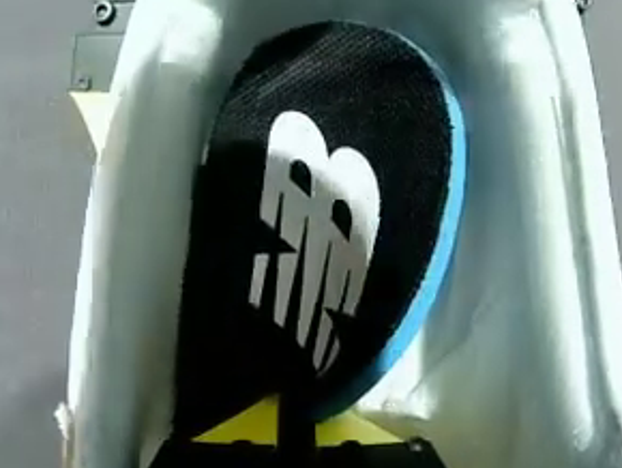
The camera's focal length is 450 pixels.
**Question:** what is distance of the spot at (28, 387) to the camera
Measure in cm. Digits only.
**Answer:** 13.7

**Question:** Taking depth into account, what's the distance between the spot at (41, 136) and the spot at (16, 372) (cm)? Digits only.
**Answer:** 8.8

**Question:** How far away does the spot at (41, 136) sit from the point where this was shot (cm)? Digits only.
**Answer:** 14.2

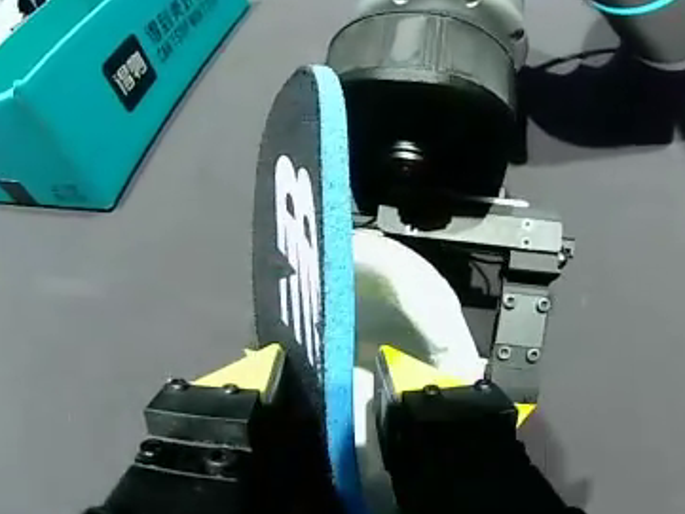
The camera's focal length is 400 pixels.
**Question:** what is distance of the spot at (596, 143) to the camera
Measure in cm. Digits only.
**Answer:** 24.8

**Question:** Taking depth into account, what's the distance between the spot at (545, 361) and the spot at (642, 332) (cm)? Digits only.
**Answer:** 6.4

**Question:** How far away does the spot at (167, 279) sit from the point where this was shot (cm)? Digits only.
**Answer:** 26.5

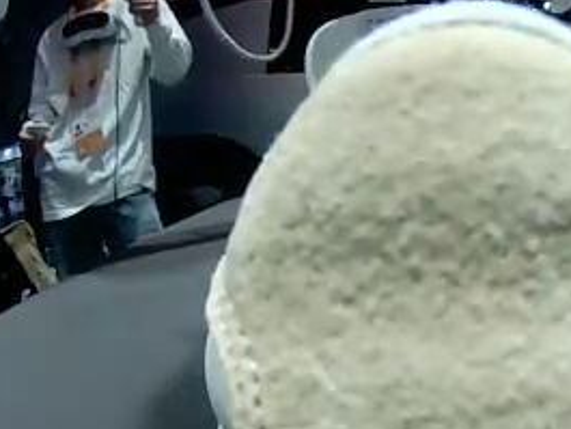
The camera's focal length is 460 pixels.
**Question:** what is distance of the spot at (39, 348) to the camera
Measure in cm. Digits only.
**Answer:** 28.2

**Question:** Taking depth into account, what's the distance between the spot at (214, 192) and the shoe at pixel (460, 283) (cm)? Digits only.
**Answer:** 278.0

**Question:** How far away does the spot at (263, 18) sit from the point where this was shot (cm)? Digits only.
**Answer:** 263.6

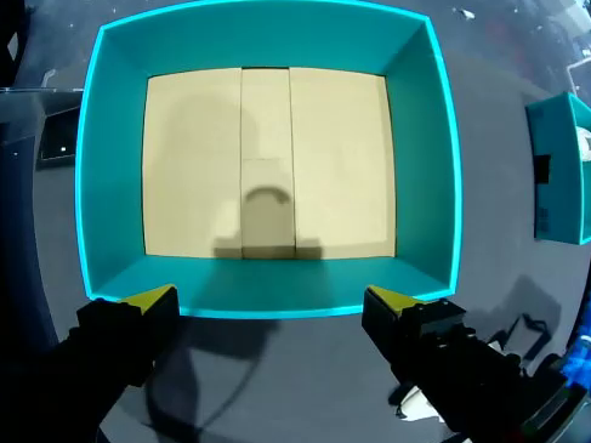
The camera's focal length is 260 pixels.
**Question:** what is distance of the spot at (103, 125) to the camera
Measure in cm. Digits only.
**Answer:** 21.1

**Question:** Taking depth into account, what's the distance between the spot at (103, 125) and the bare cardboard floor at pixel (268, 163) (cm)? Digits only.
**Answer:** 21.2

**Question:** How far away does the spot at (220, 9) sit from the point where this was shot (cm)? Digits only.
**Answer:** 18.1

